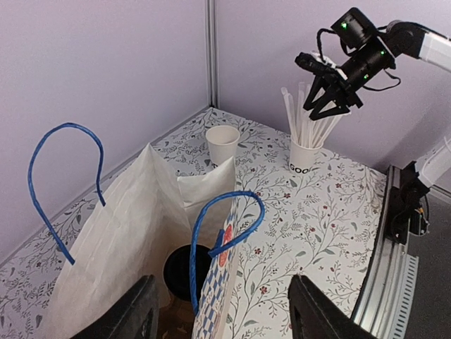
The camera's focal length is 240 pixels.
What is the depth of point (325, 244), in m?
0.490
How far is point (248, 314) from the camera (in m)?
0.384
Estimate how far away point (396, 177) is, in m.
0.637
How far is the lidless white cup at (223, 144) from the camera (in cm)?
60.8
